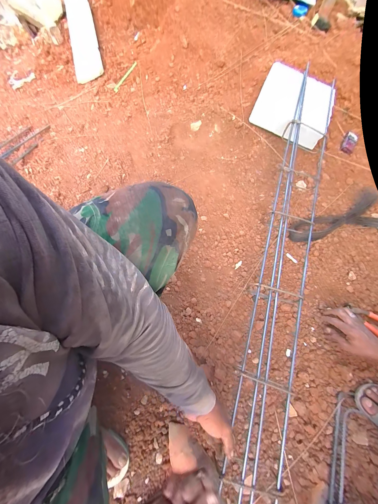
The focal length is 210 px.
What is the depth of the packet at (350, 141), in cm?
92.6
